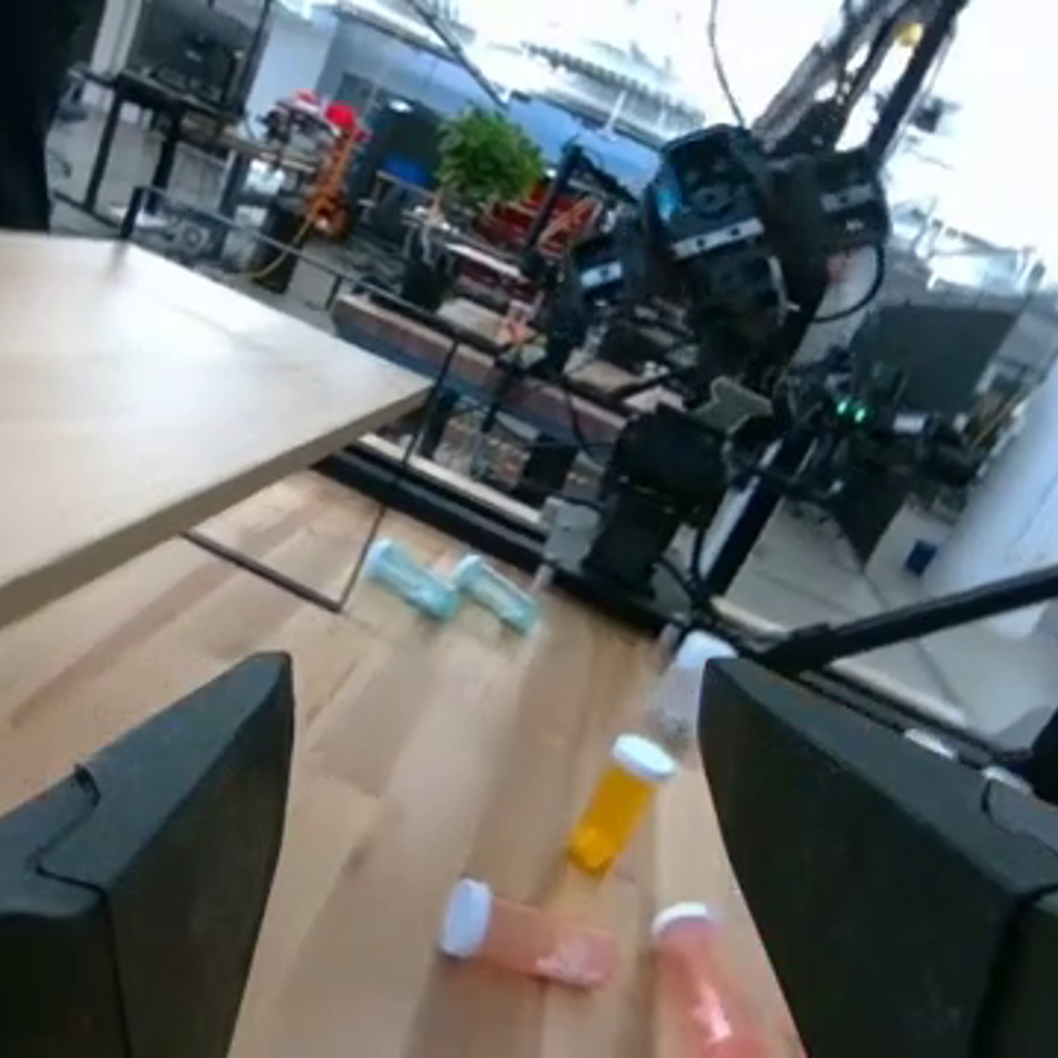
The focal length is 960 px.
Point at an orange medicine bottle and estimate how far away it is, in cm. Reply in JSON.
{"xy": [642, 768], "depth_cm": 40.5}
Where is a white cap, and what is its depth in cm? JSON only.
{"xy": [471, 897], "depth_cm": 34.4}
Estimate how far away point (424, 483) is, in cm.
81.7
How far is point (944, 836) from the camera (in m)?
0.067
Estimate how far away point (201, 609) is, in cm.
49.7
